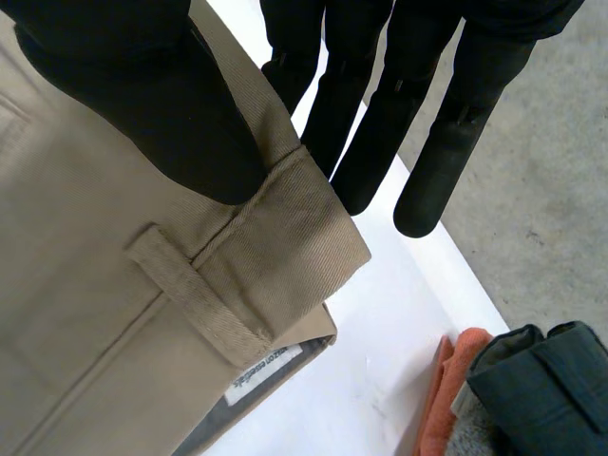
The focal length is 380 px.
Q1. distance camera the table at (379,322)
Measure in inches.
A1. Approximately 14.5 inches

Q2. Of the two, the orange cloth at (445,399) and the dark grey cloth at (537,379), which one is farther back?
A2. The orange cloth

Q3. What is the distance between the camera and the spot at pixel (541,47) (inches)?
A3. Approximately 19.7 inches

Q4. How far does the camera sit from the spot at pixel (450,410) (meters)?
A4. Approximately 0.301 meters

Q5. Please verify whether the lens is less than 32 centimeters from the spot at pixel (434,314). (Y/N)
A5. N

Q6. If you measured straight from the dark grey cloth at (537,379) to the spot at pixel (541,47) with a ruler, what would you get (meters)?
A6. Approximately 0.466 meters

